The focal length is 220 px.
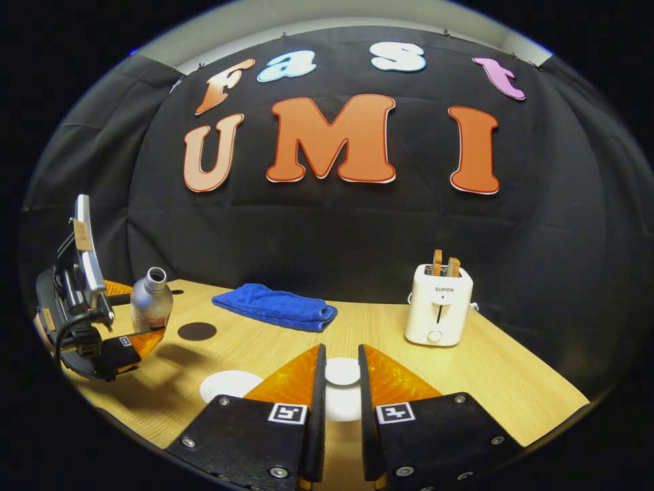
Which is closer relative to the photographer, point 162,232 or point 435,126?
point 435,126

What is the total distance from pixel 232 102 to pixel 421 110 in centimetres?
64.5

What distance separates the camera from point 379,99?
1.531 ft

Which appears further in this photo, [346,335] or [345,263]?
[345,263]

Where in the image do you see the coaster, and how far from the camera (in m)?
(197, 331), 0.407 m

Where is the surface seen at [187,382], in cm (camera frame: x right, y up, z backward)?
(-23.1, -24.6, -22.6)

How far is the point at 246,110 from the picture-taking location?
0.573 meters

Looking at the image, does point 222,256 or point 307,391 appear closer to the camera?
point 307,391

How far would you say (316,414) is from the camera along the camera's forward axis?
67mm

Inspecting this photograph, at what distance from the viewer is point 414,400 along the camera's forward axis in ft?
0.218

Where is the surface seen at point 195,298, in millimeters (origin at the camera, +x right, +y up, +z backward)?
(-450, -199, -626)

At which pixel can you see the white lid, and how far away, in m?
[343,371], 0.112 m

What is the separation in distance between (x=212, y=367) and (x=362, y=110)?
75.7cm

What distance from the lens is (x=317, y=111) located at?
0.522 meters

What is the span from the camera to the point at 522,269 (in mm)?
444

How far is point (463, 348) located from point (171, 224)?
1.086 m

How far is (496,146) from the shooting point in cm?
39.8

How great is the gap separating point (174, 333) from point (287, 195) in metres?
0.520

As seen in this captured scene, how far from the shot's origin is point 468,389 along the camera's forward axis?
204 millimetres
